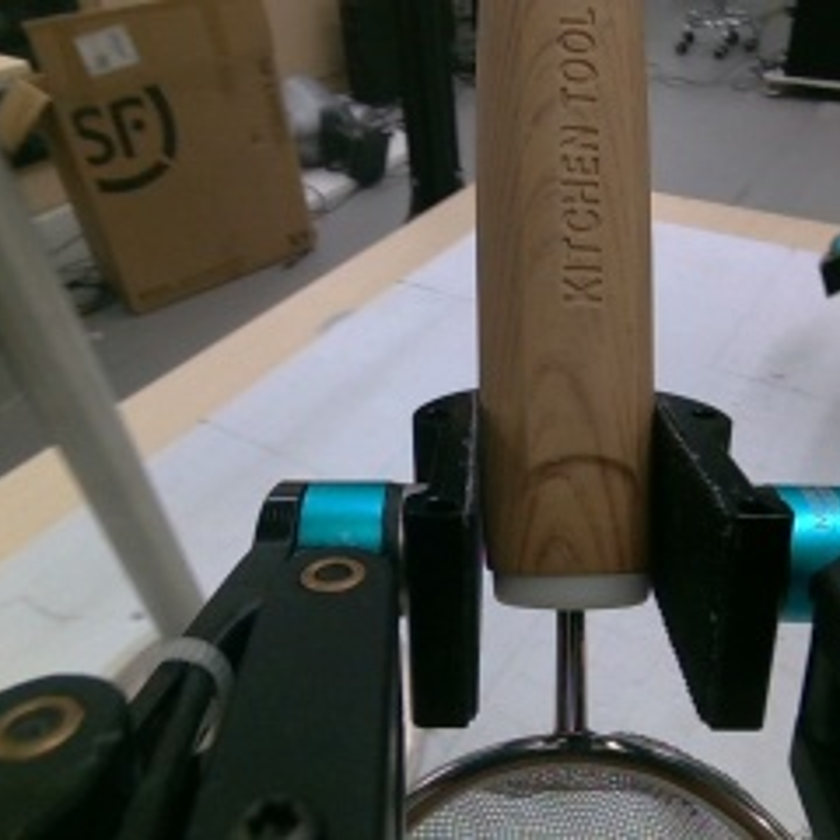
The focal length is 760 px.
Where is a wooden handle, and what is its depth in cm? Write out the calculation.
Location: (565, 113)
Edges: (482, 305), (650, 303)
Apparent size = √((650 - 482)² + (305 - 303)²) = 168 px
True size ≈ 1.9 cm
Distance = focal length · true size / apparent size = 760 · 1.9 / 168 = 8.6 cm
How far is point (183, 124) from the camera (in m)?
1.722
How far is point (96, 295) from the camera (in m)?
1.936
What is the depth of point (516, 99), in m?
0.086
